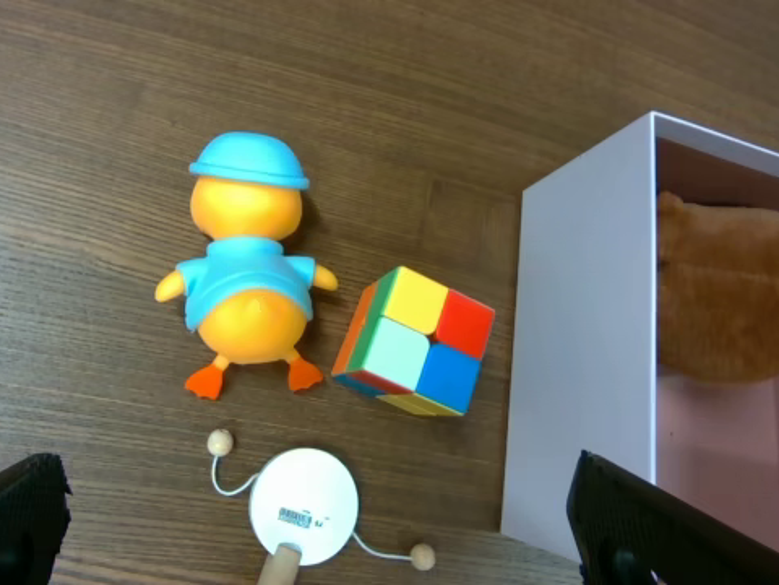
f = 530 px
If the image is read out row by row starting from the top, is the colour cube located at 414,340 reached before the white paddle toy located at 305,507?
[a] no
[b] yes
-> b
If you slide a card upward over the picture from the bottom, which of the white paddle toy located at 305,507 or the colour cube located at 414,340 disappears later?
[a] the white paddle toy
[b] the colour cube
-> b
